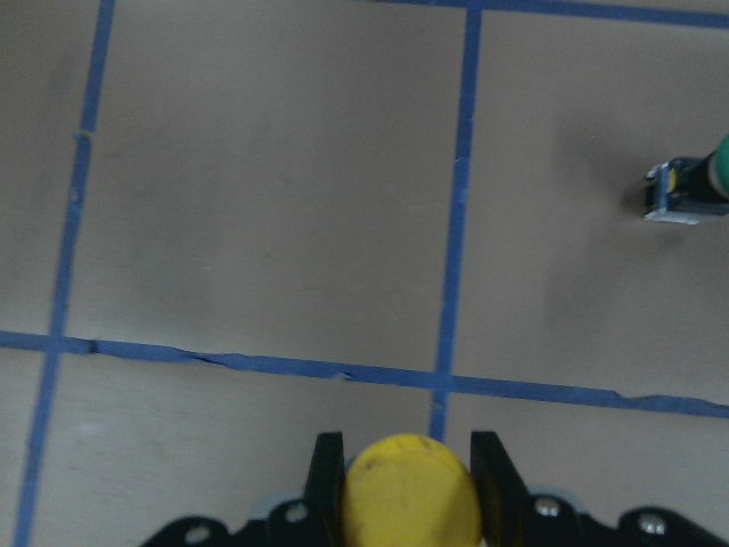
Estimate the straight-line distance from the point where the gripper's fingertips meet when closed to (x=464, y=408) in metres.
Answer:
0.16

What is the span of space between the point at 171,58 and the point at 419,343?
23.9 centimetres

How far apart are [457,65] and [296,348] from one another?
20.2 cm

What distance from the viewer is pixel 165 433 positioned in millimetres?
320

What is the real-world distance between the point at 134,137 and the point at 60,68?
0.07m

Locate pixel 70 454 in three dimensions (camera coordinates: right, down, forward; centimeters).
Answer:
(-18.0, 11.0, 32.0)

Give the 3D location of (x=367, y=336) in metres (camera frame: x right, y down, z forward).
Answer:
(0.000, 0.038, 0.321)

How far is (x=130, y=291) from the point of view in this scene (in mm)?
327

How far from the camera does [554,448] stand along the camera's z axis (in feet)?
1.03

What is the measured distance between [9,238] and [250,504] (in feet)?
0.73

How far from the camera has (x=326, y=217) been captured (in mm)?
327

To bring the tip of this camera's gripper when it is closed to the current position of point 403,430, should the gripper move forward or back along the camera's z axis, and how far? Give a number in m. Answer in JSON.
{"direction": "forward", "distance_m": 0.156}

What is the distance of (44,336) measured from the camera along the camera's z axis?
326mm

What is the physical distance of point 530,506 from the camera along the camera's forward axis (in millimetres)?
113

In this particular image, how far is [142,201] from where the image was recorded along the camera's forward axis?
0.33m

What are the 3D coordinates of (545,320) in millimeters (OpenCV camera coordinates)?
(107, 28, 318)

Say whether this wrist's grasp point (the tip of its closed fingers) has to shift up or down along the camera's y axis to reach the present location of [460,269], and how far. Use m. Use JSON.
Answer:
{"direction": "up", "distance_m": 0.060}

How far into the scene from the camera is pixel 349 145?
33.0 centimetres

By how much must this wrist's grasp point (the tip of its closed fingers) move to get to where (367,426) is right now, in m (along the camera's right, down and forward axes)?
(-0.012, 0.034, 0.156)

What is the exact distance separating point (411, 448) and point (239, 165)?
23.7cm

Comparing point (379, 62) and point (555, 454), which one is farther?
point (379, 62)

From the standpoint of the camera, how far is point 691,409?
312mm

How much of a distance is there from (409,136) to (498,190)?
64 mm
